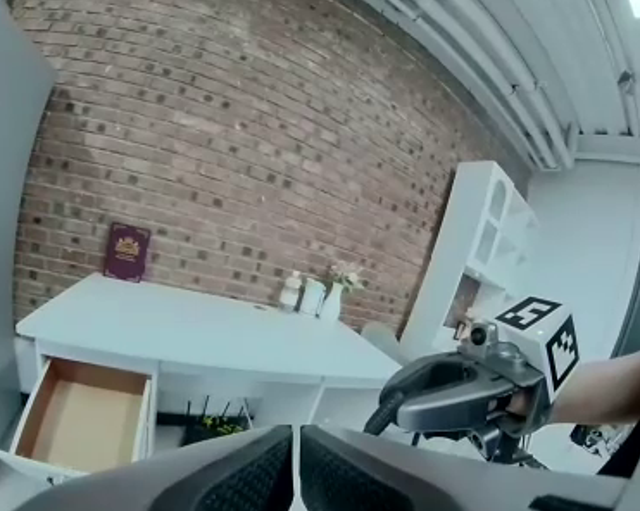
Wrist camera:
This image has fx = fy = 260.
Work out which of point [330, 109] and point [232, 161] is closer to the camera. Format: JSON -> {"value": "point [232, 161]"}
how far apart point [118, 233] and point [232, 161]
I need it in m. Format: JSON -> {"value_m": 0.553}
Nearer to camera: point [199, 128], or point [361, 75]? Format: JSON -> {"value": "point [199, 128]"}
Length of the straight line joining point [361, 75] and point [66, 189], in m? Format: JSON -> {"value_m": 1.475}
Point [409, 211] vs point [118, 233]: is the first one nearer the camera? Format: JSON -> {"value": false}
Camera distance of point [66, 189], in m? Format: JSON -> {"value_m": 0.766}
